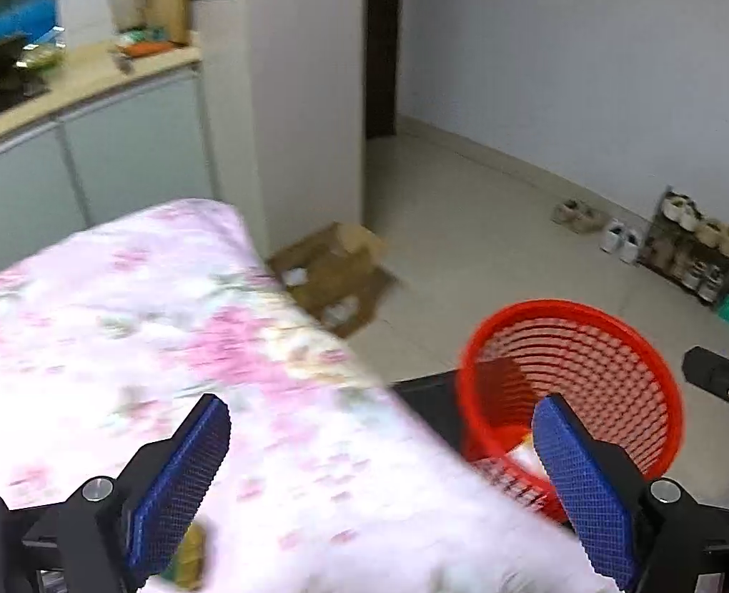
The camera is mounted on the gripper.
depth reading for the spot at pixel <697, 299> (inches)	54.4
the spot at pixel <289, 544> camera range (inches)	8.8
nearer the camera, the spot at pixel <177, 505> or the spot at pixel <298, 328>	spot at pixel <177, 505>
the spot at pixel <412, 96> observed depth (inches)	91.0
the spot at pixel <613, 340> depth (from camera) (inches)	15.2
the spot at pixel <212, 250> camera range (inches)	17.3
